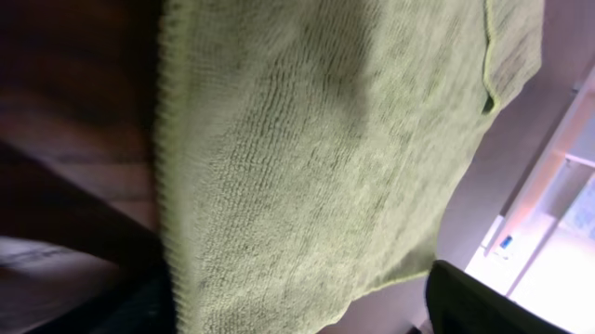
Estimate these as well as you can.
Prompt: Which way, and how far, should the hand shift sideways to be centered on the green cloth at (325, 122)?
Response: Right 0.4 in.

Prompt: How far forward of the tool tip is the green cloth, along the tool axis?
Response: Approximately 1.5 in.

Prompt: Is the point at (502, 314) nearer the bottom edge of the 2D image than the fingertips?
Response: Yes.

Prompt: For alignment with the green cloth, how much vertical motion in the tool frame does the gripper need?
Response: Up 1.5 in.

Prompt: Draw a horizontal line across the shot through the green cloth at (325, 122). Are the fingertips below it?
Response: Yes.

